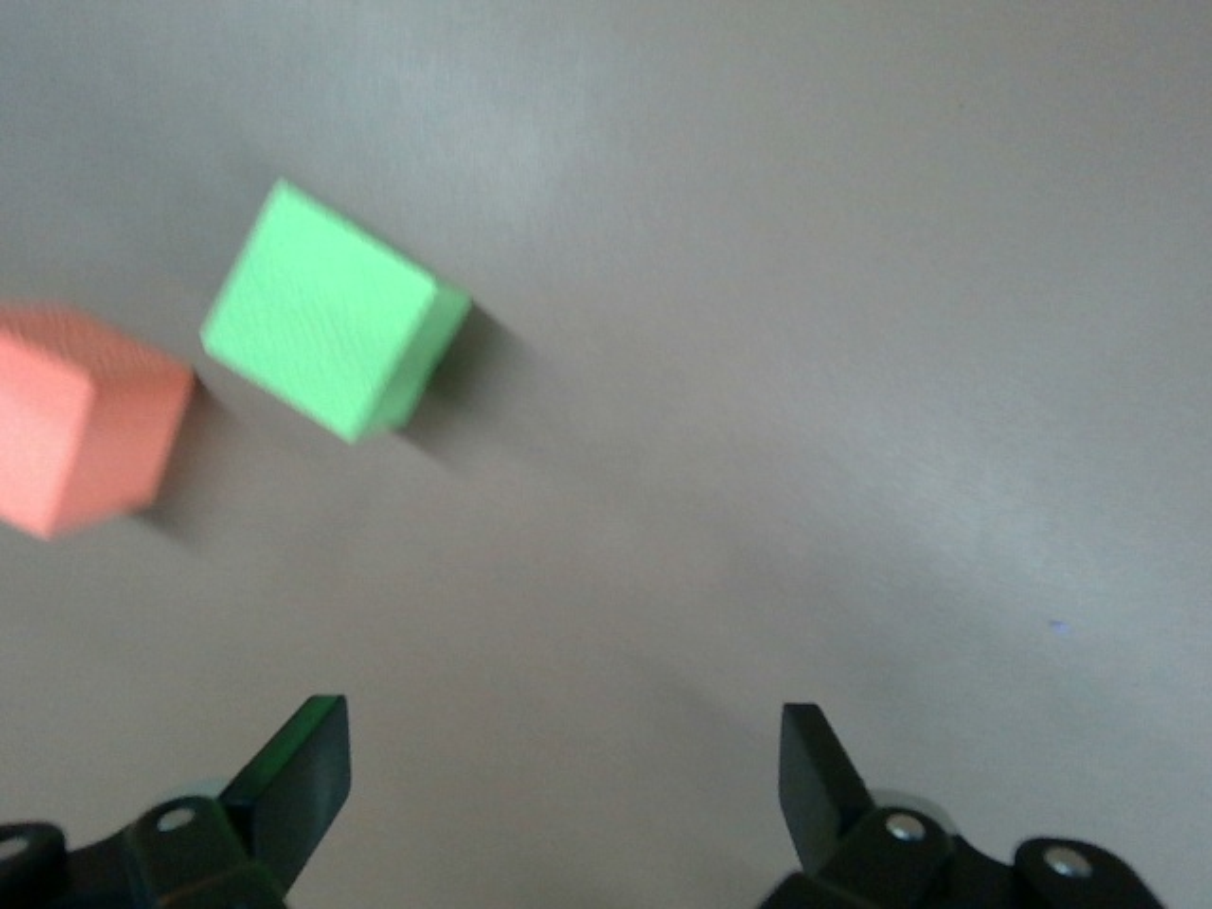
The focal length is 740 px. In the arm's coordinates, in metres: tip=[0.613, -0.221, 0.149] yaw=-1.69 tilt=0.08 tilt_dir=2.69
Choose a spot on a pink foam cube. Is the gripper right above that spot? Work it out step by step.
Pink foam cube: pixel (95, 398)
Where the gripper would land: (597, 550)
Offset right in the image ≈ -0.173 m
Offset up in the image ≈ 0.072 m
Image right, in the arm's axes = (cos(yaw), sin(yaw)) = (cos(-1.69), sin(-1.69)) = (-0.119, -0.993)
Image up, in the arm's axes = (-sin(yaw), cos(yaw)) = (0.993, -0.119)
Move = offset right × image right + offset up × image up = -0.173 × (-0.119, -0.993) + 0.072 × (0.993, -0.119) = (0.092, 0.163) m
Target = tip + move = (0.613, -0.221) + (0.092, 0.163) = (0.705, -0.058) m
Distance to move = √(0.092² + 0.163²) = 0.187 m
Lined up (within 0.02 m)? 0.187 ≥ 0.02, so no
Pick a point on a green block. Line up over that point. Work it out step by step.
Green block: pixel (322, 317)
Where the gripper would land: (597, 550)
Offset right in the image ≈ -0.087 m
Offset up in the image ≈ 0.098 m
Image right, in the arm's axes = (cos(yaw), sin(yaw)) = (cos(-1.69), sin(-1.69)) = (-0.119, -0.993)
Image up, in the arm's axes = (-sin(yaw), cos(yaw)) = (0.993, -0.119)
Move = offset right × image right + offset up × image up = -0.087 × (-0.119, -0.993) + 0.098 × (0.993, -0.119) = (0.108, 0.075) m
Target = tip + move = (0.613, -0.221) + (0.108, 0.075) = (0.721, -0.146) m
Distance to move = √(0.108² + 0.075²) = 0.131 m
Lined up to begin with (within 0.02 m)? 0.131 ≥ 0.02, so no
